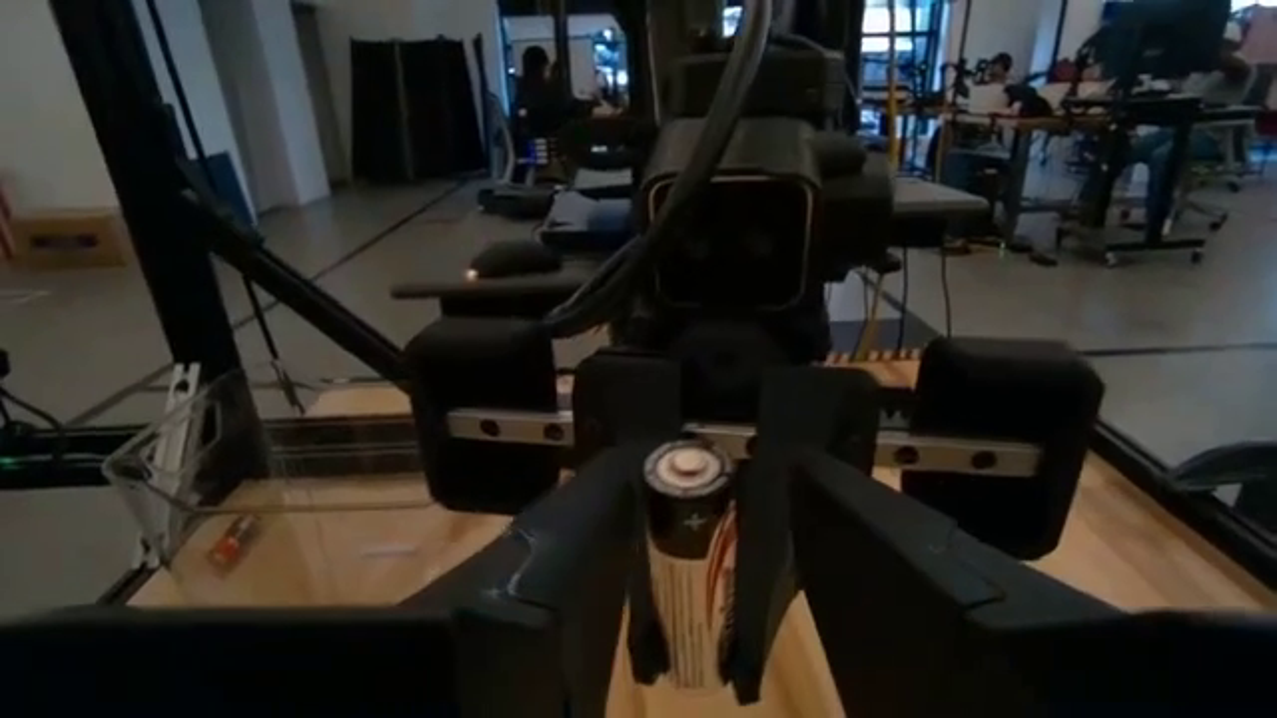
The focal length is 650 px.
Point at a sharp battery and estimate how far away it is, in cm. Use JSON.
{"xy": [689, 467], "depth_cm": 9.8}
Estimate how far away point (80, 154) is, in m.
4.16
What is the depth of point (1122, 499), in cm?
48.1
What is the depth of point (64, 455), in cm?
56.0
